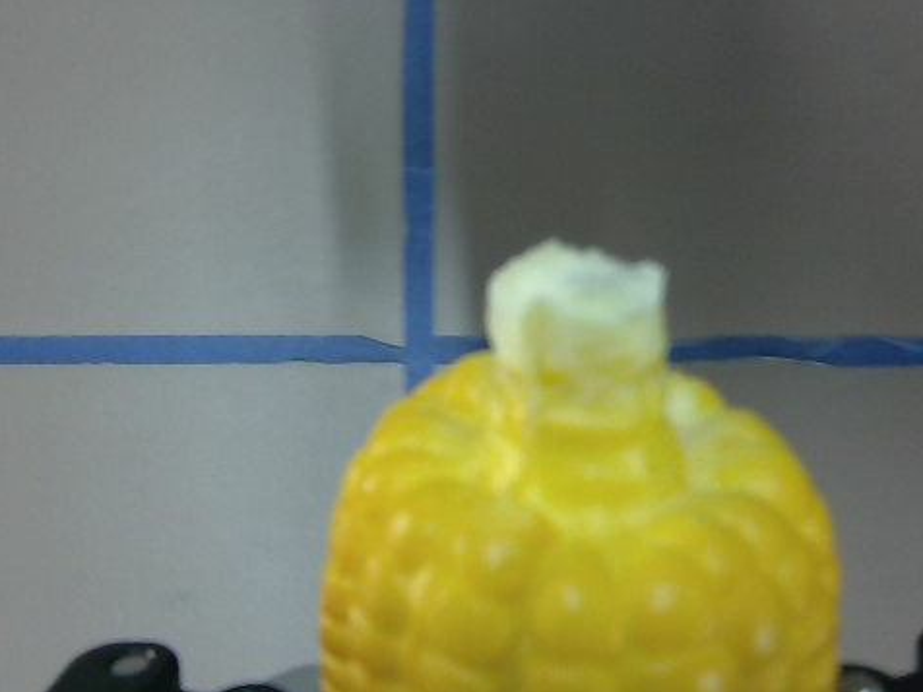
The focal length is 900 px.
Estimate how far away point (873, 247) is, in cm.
29.0
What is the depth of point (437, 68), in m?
0.281
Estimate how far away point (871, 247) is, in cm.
29.0
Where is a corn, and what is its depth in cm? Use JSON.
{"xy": [582, 551], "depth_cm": 10.4}
